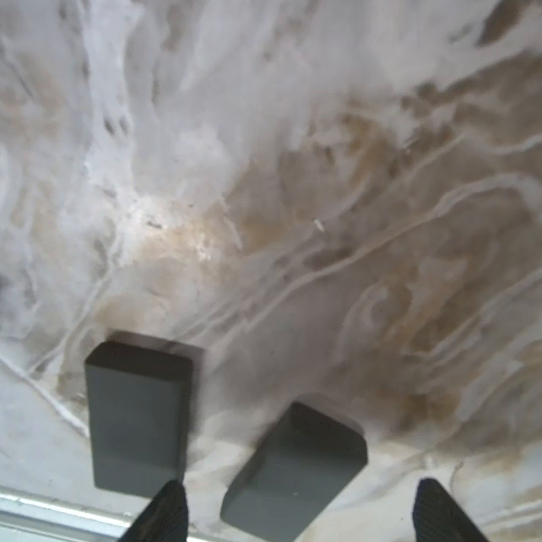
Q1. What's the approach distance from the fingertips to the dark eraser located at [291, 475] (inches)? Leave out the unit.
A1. 0.3

